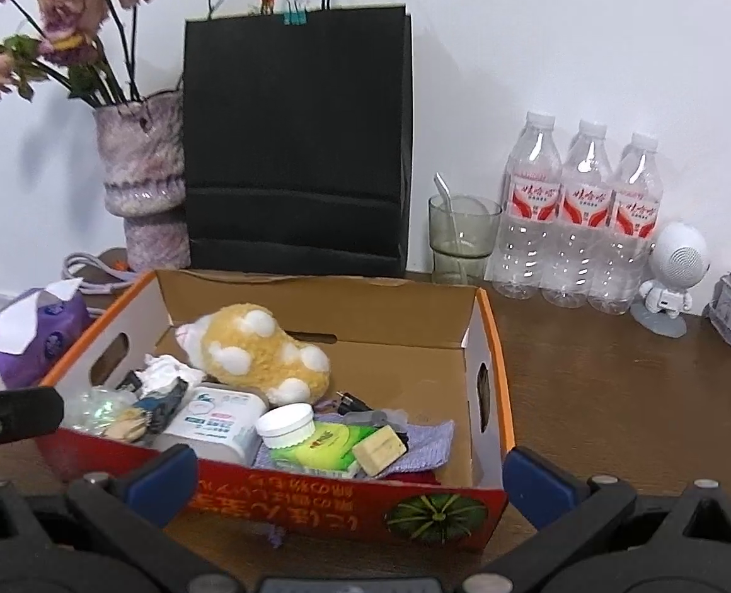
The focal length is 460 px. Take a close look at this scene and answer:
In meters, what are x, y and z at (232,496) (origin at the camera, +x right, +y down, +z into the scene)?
(-0.080, 0.120, 0.256)

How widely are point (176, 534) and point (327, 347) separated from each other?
0.236 metres

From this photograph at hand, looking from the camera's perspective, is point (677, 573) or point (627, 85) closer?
point (677, 573)

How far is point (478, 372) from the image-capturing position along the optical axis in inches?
14.81

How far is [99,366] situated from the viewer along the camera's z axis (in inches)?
13.88

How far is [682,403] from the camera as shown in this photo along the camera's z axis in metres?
0.386

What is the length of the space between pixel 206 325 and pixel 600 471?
33.3 centimetres

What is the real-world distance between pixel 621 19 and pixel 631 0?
0.098 ft

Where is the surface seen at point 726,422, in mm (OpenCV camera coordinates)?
(369, 116, 359)

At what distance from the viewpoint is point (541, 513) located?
0.103 metres

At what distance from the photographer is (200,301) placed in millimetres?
462

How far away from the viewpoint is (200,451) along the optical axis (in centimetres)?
28.2

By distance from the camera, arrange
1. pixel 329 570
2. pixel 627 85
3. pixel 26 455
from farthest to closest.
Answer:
1. pixel 627 85
2. pixel 26 455
3. pixel 329 570

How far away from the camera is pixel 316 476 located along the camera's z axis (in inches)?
9.21

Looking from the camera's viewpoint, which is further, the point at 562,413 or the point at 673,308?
the point at 673,308

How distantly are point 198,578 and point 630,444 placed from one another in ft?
1.288

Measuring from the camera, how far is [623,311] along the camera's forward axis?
53.6 centimetres

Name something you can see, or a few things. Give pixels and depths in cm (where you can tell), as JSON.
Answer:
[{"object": "green packet", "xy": [319, 448], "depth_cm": 28.9}, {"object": "purple cloth", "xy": [425, 442]}, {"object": "white lid", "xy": [286, 424], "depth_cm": 30.0}, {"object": "glass", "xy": [460, 241]}]
